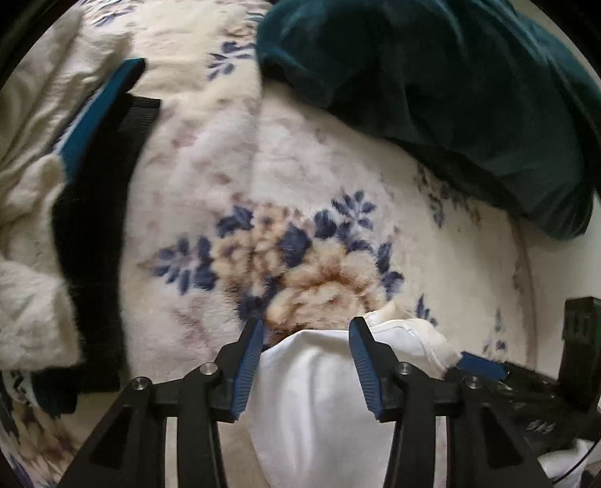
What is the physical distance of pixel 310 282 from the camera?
19.4 cm

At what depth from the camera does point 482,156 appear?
232mm

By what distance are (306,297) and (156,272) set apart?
0.404 ft

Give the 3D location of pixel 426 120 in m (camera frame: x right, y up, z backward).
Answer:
(0.145, 0.146, -0.225)

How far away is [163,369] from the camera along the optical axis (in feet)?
0.458

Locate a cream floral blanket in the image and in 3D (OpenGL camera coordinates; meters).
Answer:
(287, 213), at (-0.011, 0.027, -0.209)

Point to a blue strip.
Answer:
[99,111]

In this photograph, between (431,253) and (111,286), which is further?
(431,253)

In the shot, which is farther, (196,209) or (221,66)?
(221,66)

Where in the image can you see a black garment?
[95,213]

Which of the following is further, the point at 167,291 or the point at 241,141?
the point at 241,141

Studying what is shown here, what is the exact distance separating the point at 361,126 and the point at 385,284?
180 mm

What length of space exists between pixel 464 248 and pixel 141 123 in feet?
1.310

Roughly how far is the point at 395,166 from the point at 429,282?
0.446ft

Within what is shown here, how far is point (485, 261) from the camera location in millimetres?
281

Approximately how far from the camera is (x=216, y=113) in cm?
21.4

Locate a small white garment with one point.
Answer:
(314, 401)

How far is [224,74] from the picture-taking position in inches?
9.16

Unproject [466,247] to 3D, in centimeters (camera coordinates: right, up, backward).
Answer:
(22.0, -0.2, -26.4)

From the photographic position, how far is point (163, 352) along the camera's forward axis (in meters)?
0.144

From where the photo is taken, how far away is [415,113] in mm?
221

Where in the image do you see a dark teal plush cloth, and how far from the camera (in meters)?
(440, 84), 0.182 meters
